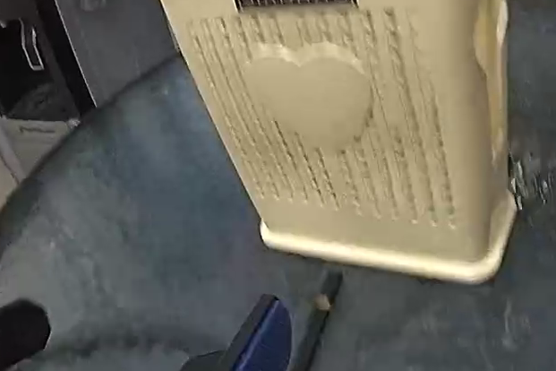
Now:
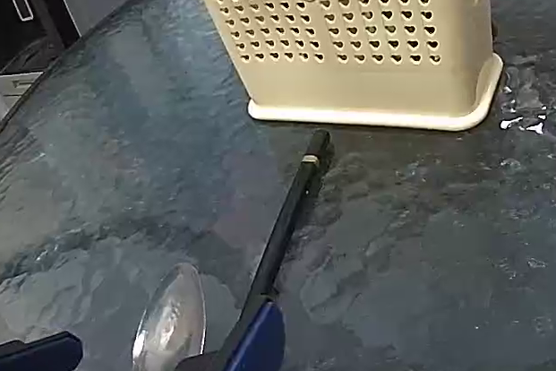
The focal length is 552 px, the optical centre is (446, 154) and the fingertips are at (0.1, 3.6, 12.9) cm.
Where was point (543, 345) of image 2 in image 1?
out of view
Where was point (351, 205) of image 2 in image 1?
[365, 345]
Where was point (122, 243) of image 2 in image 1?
[135, 342]
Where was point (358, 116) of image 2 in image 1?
[372, 257]
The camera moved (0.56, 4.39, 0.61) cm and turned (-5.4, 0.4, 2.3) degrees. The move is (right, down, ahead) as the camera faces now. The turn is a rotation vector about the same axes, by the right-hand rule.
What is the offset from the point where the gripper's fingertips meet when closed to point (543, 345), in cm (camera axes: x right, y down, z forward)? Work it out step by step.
In image 1: out of view, so can't triangulate
Depth by eye ≈ 17.2 cm
Right of the camera ≈ 3.2 cm
Down from the camera ≈ 6.3 cm
Offset = (right, down, depth) - fingertips = (3.2, 6.3, 17.2) - (0.1, 3.6, 12.9) = (3.1, 2.7, 4.3) cm
Is that point where the fingertips would close? no
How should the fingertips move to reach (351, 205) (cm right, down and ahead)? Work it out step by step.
In image 1: (365, 345)
Lens distortion: too large to triangulate
Depth by eye ≈ 23.1 cm
Right of the camera = (x - centre x) * depth / focal length = (351 - 446) * 23.1 / 552 = -4.0 cm
Down from the camera = (y - centre y) * depth / focal length = (205 - 154) * 23.1 / 552 = 2.1 cm
Offset = (right, down, depth) - fingertips = (-4.0, 2.1, 23.1) - (0.1, 3.6, 12.9) = (-4.1, -1.5, 10.2) cm
Is that point where the fingertips would close? no
